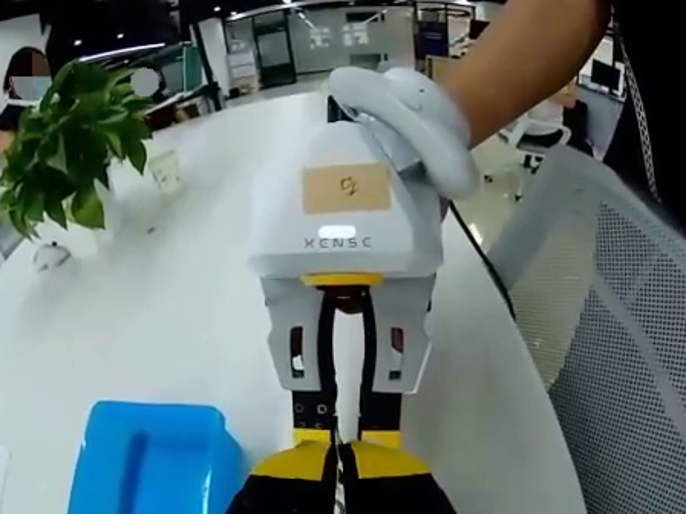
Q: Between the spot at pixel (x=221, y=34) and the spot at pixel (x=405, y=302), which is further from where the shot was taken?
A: The spot at pixel (x=221, y=34) is the farther one.
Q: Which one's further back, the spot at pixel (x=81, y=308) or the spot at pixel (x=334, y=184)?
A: I'd go with the spot at pixel (x=81, y=308).
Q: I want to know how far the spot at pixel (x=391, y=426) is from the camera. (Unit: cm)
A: It's 15.0cm away.
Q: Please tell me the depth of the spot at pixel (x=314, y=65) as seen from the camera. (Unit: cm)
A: Approximately 506.7cm.
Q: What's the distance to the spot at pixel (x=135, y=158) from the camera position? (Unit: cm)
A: Its depth is about 45.8cm.
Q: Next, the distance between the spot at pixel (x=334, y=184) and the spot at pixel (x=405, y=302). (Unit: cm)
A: Approximately 8.0cm.
